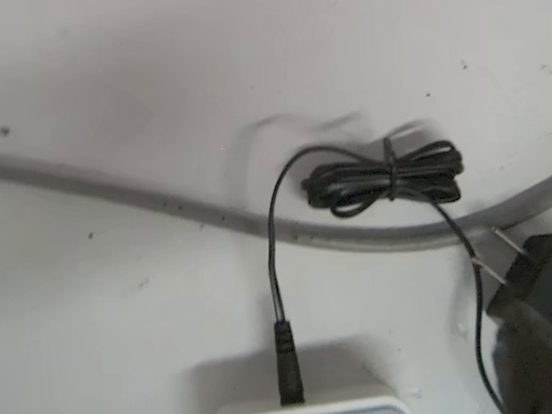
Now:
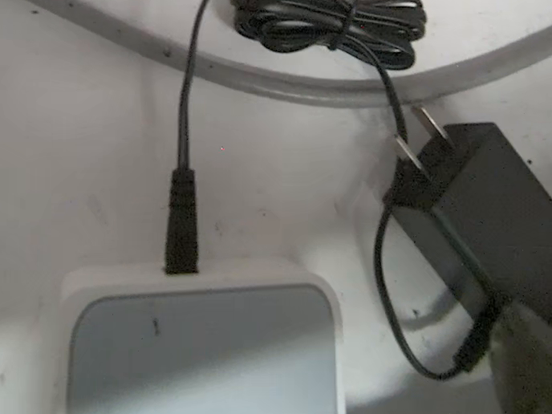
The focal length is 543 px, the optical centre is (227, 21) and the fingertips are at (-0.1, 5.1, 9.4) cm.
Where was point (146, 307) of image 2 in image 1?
out of view
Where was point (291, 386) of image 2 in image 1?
out of view
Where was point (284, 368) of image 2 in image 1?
out of view
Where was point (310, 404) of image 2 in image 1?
out of view
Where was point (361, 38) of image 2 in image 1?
[409, 187]
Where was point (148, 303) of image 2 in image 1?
out of view
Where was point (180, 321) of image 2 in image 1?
out of view
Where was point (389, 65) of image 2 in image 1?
[442, 201]
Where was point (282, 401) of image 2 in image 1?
out of view
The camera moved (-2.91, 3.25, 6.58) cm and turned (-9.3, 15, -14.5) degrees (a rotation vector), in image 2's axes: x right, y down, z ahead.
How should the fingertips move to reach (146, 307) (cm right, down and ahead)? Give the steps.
In image 1: out of view, so can't triangulate
Depth ≈ 12.7 cm
Right of the camera ≈ -1.9 cm
Down from the camera ≈ 6.3 cm
Offset = (right, down, depth) - fingertips = (-1.9, 6.3, 12.7) - (-0.1, 5.1, 9.4) = (-1.8, 1.2, 3.3) cm
If I closed now, would that point be between the fingertips? no
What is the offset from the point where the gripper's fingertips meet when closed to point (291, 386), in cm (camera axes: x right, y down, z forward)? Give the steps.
In image 1: out of view, so can't triangulate
Depth ≈ 13.3 cm
Right of the camera ≈ 1.6 cm
Down from the camera ≈ 8.4 cm
Offset = (right, down, depth) - fingertips = (1.6, 8.4, 13.3) - (-0.1, 5.1, 9.4) = (1.7, 3.3, 3.9) cm
If I closed now, would that point be between the fingertips? no
